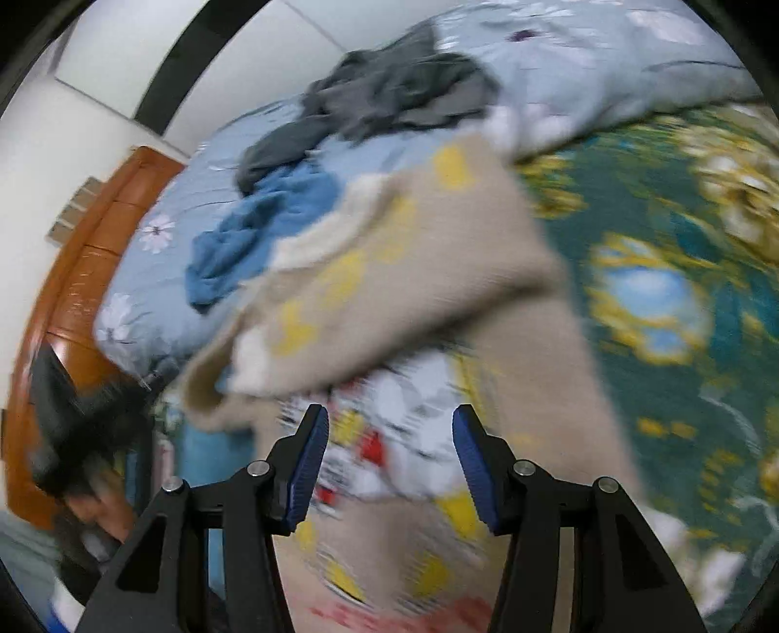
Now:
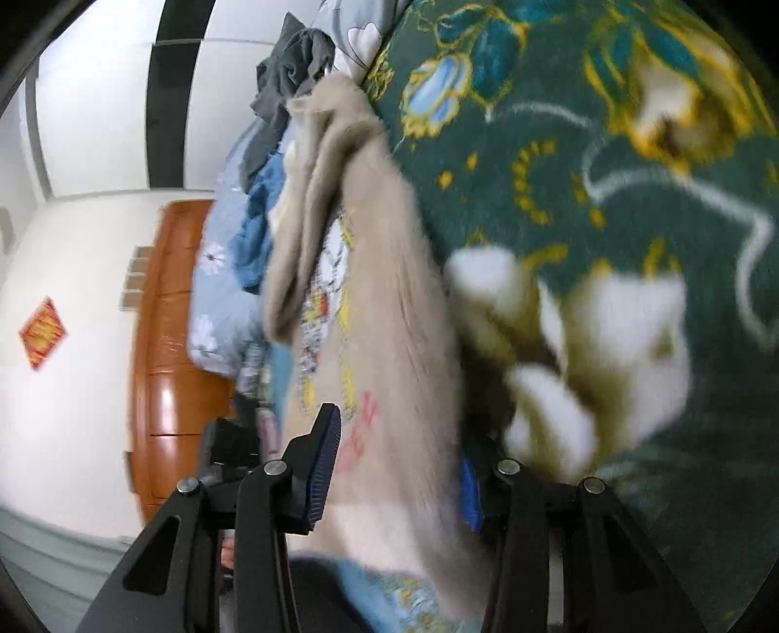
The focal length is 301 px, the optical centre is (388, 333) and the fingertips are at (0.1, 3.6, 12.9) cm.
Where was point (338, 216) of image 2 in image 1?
[450, 351]
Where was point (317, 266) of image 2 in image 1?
[364, 381]
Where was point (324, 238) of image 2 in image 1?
[398, 357]
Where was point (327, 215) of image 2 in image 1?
[426, 336]
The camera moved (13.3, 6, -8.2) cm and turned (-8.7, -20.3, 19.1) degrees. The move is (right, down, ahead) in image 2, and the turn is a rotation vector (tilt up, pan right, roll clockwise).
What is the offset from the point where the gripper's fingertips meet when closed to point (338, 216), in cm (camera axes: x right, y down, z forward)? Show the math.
In image 1: (450, 351)
Lens distortion: small
With the camera's turn undone = (450, 351) rotated by (8.7, 20.3, -19.1) degrees = (570, 260)
Shift in x = 570 - 338 = 232 px
Pixels from centre = 570 - 388 = 182 px
Depth = (focal length * move right - pixels from centre * move ahead) / shift = (301 * 13.3 - 182 * (-8.2)) / 232 = (4003.3 - (-1492.4)) / 232 = 5495.7 / 232 = 23.7 cm
Right of the camera: about -4.2 cm
Down from the camera: about -9.9 cm
From the fingertips = (right, down, depth) - fingertips = (-4.2, -9.9, 23.7) - (0.1, 3.6, 12.9) = (-4.3, -13.5, 10.8) cm
Between the fingers? no
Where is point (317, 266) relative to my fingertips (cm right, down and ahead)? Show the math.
In image 1: (364, 381)
Lens distortion: small
With the camera's turn undone = (364, 381) rotated by (8.7, 20.3, -19.1) degrees = (481, 323)
Shift in x = 481 - 317 = 164 px
Pixels from centre = 481 - 388 = 93 px
Depth = (focal length * move right - pixels from centre * move ahead) / shift = (301 * 13.3 - 93 * (-8.2)) / 164 = (4003.3 - (-762.6)) / 164 = 4765.9 / 164 = 29.1 cm
Right of the camera: about -7.1 cm
Down from the camera: about -6.8 cm
From the fingertips = (right, down, depth) - fingertips = (-7.1, -6.8, 29.1) - (0.1, 3.6, 12.9) = (-7.2, -10.4, 16.2) cm
Between the fingers? no
